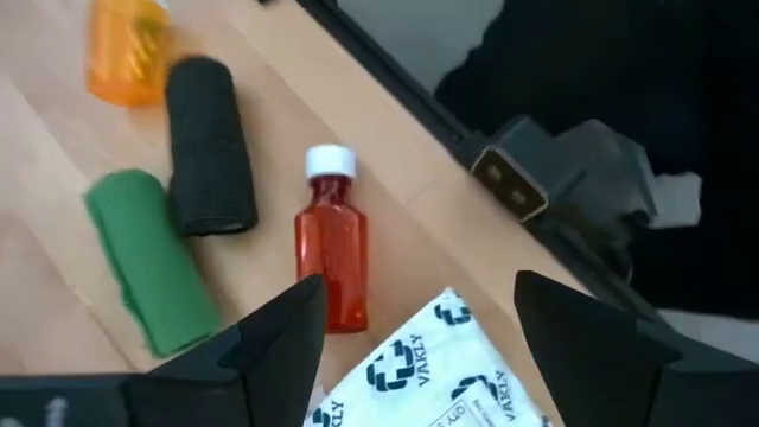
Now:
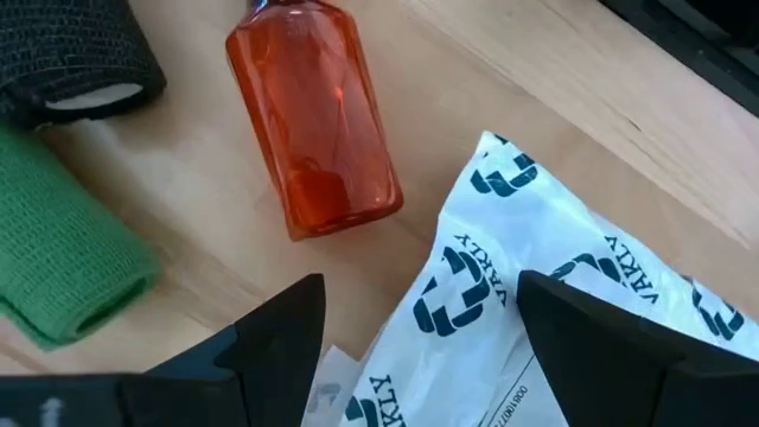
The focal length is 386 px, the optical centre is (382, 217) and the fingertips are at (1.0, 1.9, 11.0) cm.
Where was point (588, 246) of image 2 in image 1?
[485, 372]
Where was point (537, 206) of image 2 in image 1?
[464, 339]
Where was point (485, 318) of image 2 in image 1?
[407, 390]
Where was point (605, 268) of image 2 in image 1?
[491, 389]
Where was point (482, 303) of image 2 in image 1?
[407, 379]
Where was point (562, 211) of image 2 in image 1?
[476, 347]
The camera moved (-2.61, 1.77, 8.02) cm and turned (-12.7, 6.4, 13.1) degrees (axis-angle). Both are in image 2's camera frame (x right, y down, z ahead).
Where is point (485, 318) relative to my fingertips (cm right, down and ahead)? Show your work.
Same point in image 1: (407, 390)
Lens distortion: small
With the camera's turn undone = (407, 390) rotated by (12.7, -6.4, -13.1) degrees = (390, 291)
Parallax in x = 390 - 485 = -95 px
Pixels from centre = 390 - 382 = 8 px
Depth = (focal length × move right - pixels from centre × move ahead) / parallax = (386 × (-2.61) - 8 × 8.02) / (-95) = (-1007.46 - 64.16) / (-95) = -1071.62 / (-95) = 11.3 cm
Right of the camera = (x - centre x) × depth / focal length = (485 - 382) × 11.3 / 386 = 3.0 cm
Down from the camera = (y - centre y) × depth / focal length = (318 - 217) × 11.3 / 386 = 3.0 cm
From the fingertips = (right, down, depth) - fingertips = (3.0, 3.0, 11.3) - (1.0, 1.9, 11.0) = (2.0, 1.1, 0.3) cm
Between the fingers? maybe
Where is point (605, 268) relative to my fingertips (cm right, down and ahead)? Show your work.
Same point in image 1: (491, 389)
Lens distortion: small
With the camera's turn undone = (491, 389) rotated by (12.7, -6.4, -13.1) degrees = (464, 270)
Parallax in x = 464 - 605 = -141 px
Pixels from centre = 464 - 382 = 82 px
Depth = (focal length × move right - pixels from centre × move ahead) / parallax = (386 × (-2.61) - 82 × 8.02) / (-141) = (-1007.46 - 657.64) / (-141) = -1665.1 / (-141) = 11.8 cm
Right of the camera = (x - centre x) × depth / focal length = (605 - 382) × 11.8 / 386 = 6.8 cm
Down from the camera = (y - centre y) × depth / focal length = (268 - 217) × 11.8 / 386 = 1.6 cm
From the fingertips = (right, down, depth) - fingertips = (6.8, 1.6, 11.8) - (1.0, 1.9, 11.0) = (5.8, -0.3, 0.8) cm
Between the fingers? no
